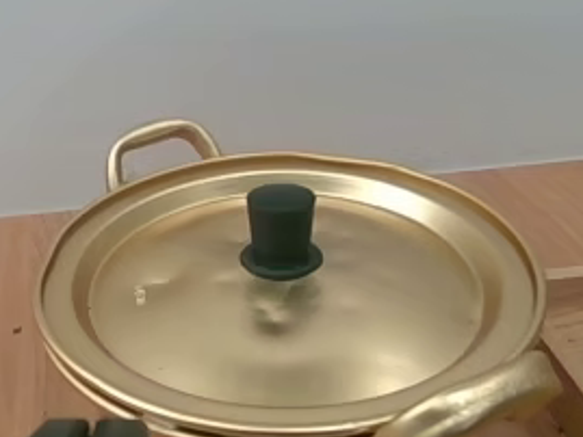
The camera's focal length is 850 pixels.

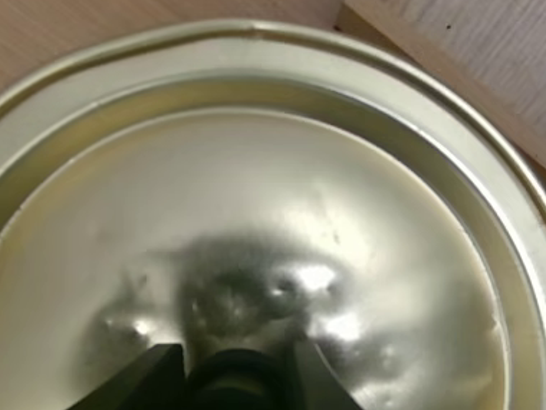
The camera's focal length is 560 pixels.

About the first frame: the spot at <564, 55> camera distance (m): 0.504
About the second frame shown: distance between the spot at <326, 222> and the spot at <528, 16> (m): 0.118
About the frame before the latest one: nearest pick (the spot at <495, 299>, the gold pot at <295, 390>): gold pot at <295, 390>
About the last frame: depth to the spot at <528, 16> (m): 0.192
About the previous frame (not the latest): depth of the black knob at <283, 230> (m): 0.273
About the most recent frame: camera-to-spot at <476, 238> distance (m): 0.131
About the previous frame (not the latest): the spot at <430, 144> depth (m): 0.513
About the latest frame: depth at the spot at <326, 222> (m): 0.135
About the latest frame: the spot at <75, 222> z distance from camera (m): 0.136
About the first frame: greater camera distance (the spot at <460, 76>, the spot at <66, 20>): spot at <460, 76>
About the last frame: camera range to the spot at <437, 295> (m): 0.134
